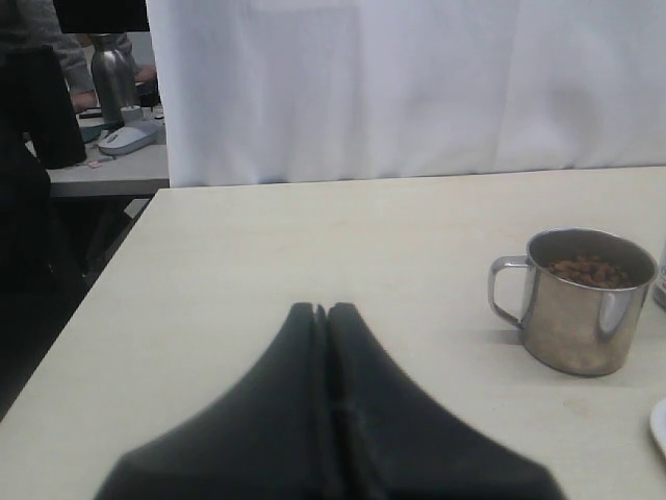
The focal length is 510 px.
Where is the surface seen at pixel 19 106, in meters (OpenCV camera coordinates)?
(-0.494, -0.190, 0.821)

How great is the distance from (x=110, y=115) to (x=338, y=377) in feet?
3.419

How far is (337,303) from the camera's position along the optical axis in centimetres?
46.1

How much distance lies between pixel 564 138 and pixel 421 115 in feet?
0.619

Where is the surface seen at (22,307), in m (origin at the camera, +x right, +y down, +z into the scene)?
(-0.419, 0.110, 0.703)

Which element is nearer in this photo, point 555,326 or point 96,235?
point 555,326

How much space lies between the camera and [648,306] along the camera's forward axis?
43.5cm

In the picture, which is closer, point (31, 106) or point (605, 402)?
point (605, 402)

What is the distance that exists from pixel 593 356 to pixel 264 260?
12.21 inches

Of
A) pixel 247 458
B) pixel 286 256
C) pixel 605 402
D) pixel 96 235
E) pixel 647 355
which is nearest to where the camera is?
pixel 247 458

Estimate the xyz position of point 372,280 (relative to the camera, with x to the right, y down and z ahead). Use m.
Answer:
(0.039, 0.052, 0.490)

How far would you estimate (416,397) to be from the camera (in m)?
0.078

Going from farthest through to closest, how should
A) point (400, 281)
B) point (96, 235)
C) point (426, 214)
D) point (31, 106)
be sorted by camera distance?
point (96, 235) → point (31, 106) → point (426, 214) → point (400, 281)

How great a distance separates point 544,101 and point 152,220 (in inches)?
19.94

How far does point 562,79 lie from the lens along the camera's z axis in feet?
2.059

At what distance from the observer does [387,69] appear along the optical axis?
0.622 meters

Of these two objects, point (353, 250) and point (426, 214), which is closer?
point (353, 250)

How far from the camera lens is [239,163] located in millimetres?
687

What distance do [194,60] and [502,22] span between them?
364 mm

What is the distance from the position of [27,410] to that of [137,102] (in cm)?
77.7

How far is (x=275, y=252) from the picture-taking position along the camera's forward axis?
0.546m

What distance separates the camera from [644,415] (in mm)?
339

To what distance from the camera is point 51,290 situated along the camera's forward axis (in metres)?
0.806
